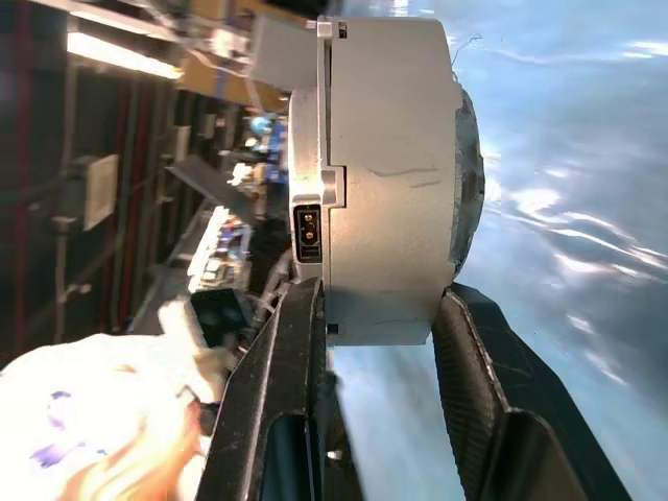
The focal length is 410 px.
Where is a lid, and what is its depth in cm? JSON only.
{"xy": [469, 157], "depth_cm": 8.3}
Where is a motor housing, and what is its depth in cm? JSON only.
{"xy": [386, 177], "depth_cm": 8.2}
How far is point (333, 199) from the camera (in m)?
0.08
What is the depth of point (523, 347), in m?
0.07
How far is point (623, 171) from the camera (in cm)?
14.7
